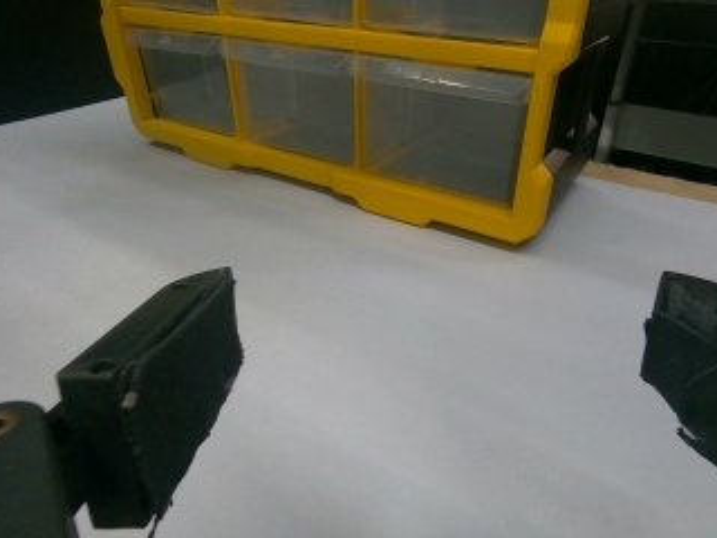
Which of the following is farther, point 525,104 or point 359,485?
point 525,104

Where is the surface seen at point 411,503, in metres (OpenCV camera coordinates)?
(0.019, 0.082, 0.170)

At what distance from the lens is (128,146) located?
0.48 m

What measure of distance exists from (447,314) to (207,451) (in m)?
0.13

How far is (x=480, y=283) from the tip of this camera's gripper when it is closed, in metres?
0.17

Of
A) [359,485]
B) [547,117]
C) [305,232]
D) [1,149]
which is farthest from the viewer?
[1,149]

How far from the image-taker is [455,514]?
0.543 ft

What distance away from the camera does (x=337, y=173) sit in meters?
0.36

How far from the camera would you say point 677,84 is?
140.8 centimetres

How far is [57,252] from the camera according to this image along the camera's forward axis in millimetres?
322

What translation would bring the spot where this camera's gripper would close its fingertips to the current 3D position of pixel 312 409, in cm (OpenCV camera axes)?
(-3.6, 5.3, 9.6)

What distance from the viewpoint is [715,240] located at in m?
0.31

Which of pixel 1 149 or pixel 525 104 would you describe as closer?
pixel 525 104

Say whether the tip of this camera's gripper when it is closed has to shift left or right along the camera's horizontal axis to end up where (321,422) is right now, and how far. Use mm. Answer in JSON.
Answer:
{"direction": "left", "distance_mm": 31}

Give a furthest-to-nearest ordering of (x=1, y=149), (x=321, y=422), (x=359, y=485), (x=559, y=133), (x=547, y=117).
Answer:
(x=1, y=149)
(x=559, y=133)
(x=547, y=117)
(x=321, y=422)
(x=359, y=485)

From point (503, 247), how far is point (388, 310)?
3.86 inches

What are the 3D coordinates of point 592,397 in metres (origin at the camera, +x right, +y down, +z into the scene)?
(0.102, 0.056, 0.204)

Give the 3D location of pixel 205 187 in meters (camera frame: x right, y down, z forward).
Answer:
(-0.122, -0.066, 0.399)

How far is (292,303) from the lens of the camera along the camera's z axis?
0.882 feet

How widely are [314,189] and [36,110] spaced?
394mm

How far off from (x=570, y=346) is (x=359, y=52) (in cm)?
21.7

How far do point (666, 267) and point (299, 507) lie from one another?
254 mm

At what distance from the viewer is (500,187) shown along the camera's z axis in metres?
0.30

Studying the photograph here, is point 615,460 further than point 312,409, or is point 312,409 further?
point 312,409

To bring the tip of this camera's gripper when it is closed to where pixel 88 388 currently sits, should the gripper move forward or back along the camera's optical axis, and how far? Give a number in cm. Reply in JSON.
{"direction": "back", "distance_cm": 4.6}

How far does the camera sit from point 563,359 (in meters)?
0.22

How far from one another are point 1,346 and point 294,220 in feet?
0.58
